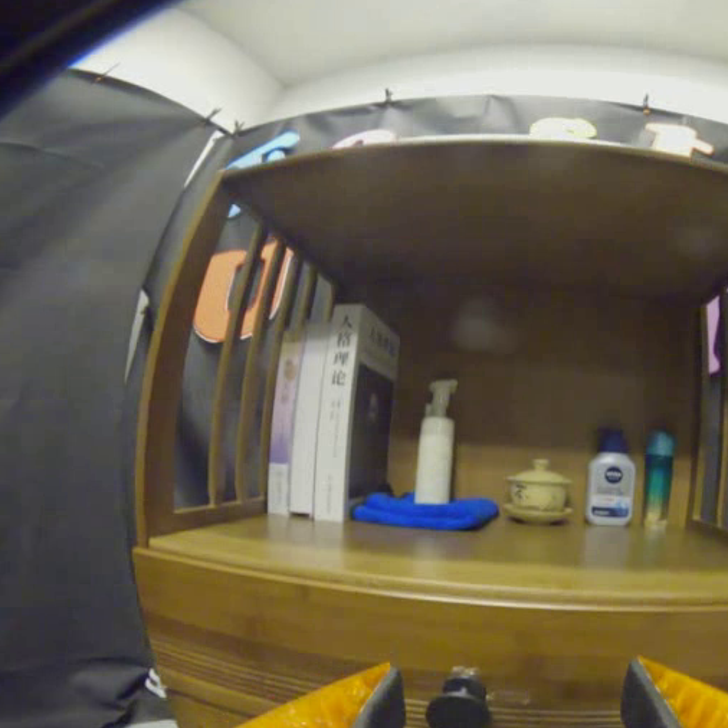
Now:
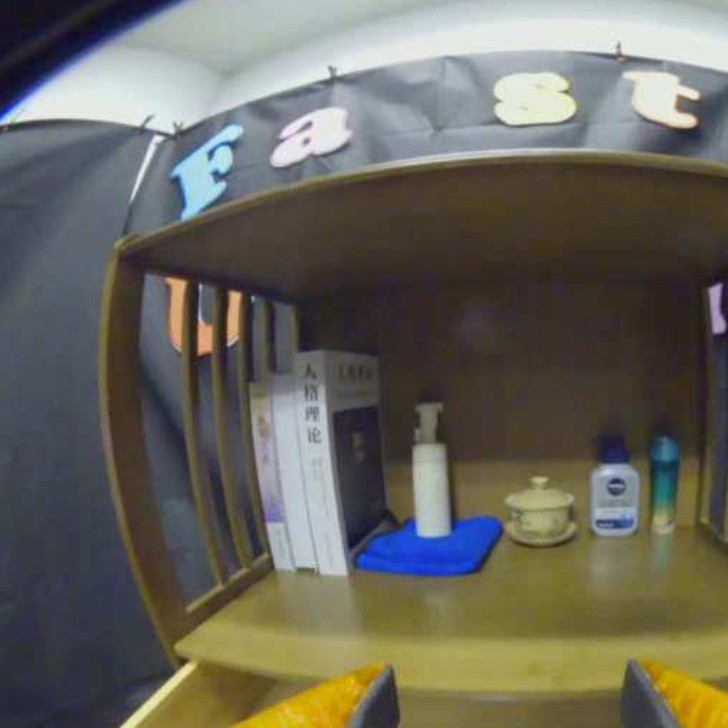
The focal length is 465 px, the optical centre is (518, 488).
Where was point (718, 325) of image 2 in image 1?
[714, 338]
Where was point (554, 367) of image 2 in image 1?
[563, 362]
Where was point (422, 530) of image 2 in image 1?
[420, 497]
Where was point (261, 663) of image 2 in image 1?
[239, 560]
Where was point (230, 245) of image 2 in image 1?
[311, 194]
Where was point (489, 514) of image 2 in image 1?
[487, 496]
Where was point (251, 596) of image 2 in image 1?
[240, 526]
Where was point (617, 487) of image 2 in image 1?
[615, 475]
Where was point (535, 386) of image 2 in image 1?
[544, 378]
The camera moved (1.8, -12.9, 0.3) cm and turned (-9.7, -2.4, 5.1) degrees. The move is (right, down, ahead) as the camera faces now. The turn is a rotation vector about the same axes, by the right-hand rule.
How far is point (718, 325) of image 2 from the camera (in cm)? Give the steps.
In image 1: (714, 338)
Lens distortion: too large to triangulate
Depth by eye ≈ 49.3 cm
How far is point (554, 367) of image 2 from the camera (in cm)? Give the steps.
In image 1: (563, 362)
Lens distortion: too large to triangulate
Depth by eye ≈ 56.7 cm
